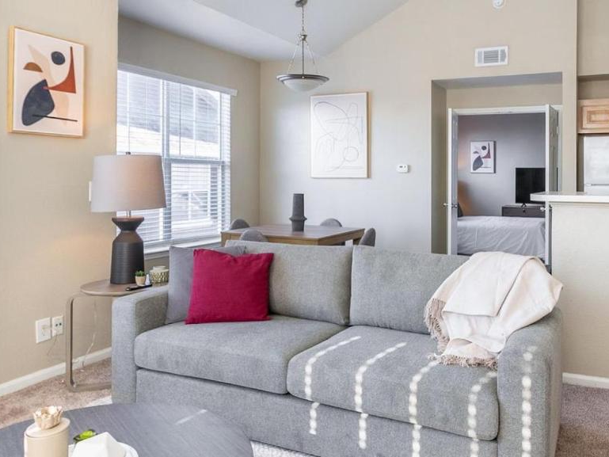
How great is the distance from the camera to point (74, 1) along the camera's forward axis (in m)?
3.61

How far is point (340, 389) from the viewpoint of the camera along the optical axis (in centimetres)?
233

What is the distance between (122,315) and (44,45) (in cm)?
169

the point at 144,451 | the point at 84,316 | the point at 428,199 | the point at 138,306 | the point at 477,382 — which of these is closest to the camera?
the point at 144,451

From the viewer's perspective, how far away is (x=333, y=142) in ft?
21.4

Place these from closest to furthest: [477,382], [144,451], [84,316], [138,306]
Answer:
1. [144,451]
2. [477,382]
3. [138,306]
4. [84,316]

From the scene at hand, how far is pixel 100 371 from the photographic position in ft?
12.1

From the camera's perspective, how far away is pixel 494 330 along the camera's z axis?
8.02 feet

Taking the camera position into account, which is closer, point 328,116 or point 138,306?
point 138,306

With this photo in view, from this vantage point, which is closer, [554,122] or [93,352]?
[93,352]

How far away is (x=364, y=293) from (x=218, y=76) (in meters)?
3.92

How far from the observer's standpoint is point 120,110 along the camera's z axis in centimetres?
491

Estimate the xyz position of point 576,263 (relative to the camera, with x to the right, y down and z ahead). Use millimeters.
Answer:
(1559, 200, 3272)

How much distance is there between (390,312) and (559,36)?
156 inches

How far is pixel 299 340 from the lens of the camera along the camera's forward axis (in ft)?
8.84

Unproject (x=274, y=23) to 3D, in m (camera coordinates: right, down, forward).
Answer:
(-0.28, -1.90, 5.36)

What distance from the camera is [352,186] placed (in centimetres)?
647

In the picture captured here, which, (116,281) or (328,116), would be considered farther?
(328,116)

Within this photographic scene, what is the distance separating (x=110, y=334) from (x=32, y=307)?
0.67 m

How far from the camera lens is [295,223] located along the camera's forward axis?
517 centimetres

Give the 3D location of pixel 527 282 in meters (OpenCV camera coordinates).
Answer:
(0.97, 0.23, 2.47)

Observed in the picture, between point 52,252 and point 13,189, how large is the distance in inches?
18.0

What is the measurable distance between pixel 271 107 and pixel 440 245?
257cm
